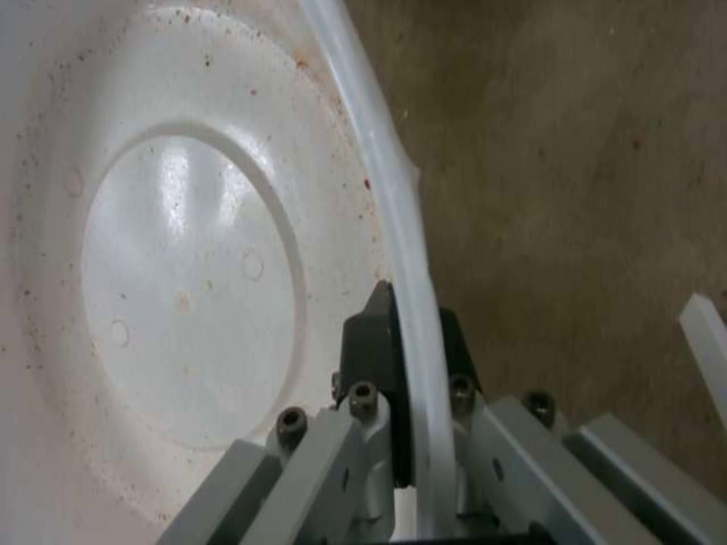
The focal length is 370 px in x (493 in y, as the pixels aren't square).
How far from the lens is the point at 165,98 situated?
17.2 centimetres

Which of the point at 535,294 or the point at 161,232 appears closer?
the point at 161,232

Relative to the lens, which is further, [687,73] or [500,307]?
[500,307]

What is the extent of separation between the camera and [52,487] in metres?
0.191

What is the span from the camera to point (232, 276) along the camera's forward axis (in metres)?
0.178

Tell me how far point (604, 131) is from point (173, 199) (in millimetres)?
762

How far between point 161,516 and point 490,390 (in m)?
0.847

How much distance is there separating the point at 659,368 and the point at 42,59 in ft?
3.244

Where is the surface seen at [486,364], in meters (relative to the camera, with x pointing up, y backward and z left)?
(-0.170, -0.904, -0.300)

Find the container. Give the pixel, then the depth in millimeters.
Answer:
[181, 280], 183 millimeters

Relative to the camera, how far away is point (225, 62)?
162 millimetres

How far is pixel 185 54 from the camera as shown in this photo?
0.165m

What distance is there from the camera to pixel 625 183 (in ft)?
2.282

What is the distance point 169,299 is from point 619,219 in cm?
80.2

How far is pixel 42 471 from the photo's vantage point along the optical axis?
0.625 ft

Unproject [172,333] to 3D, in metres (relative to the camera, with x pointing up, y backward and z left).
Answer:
(-0.024, -0.190, 0.099)

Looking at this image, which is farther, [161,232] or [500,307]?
[500,307]

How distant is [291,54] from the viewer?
0.503ft
